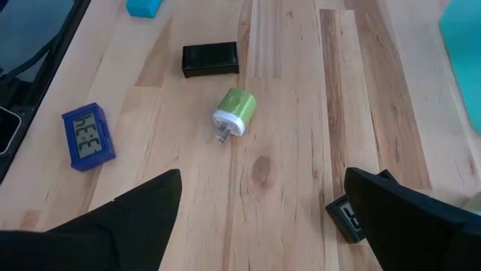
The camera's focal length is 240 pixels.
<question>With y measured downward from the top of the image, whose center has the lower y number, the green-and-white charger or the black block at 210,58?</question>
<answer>the black block</answer>
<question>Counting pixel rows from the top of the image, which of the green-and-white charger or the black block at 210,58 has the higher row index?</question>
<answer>the green-and-white charger</answer>
